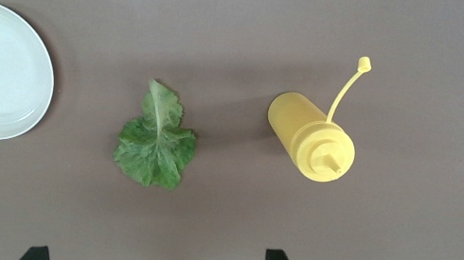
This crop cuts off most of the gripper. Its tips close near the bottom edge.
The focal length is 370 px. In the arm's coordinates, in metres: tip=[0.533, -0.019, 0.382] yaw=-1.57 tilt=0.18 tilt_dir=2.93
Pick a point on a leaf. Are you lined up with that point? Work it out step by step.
Leaf: at (154, 151)
Spot straight below the gripper: (185, 89)
Gap right in the picture: about -0.045 m
Gap up in the picture: about -0.091 m
Picture right, in the arm's axes = (cos(yaw), sin(yaw)) = (cos(-1.57), sin(-1.57)) = (0.001, -1.000)
Picture up, in the arm's axes = (-sin(yaw), cos(yaw)) = (1.000, 0.001)
Move = gap right * picture right + gap up * picture up = -0.045 * (0.001, -1.000) + (-0.091) * (1.000, 0.001) = (-0.091, 0.045) m
Target = tip + move = (0.533, -0.019) + (-0.091, 0.045) = (0.442, 0.026) m
Length of the move = sqrt((-0.091)^2 + 0.045^2) = 0.102 m
Lined up (within 0.02 m)? 0.102 >= 0.02, so no
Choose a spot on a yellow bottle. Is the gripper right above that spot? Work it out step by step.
Yellow bottle: at (320, 147)
Spot straight below the gripper: (185, 89)
Gap right in the picture: about 0.144 m
Gap up in the picture: about -0.027 m
Picture right, in the arm's axes = (cos(yaw), sin(yaw)) = (cos(-1.57), sin(-1.57)) = (0.001, -1.000)
Picture up, in the arm's axes = (-sin(yaw), cos(yaw)) = (1.000, 0.001)
Move = gap right * picture right + gap up * picture up = 0.144 * (0.001, -1.000) + (-0.027) * (1.000, 0.001) = (-0.027, -0.144) m
Target = tip + move = (0.533, -0.019) + (-0.027, -0.144) = (0.506, -0.163) m
Length of the move = sqrt((-0.027)^2 + (-0.144)^2) = 0.147 m
Lined up (within 0.02 m)? 0.147 >= 0.02, so no
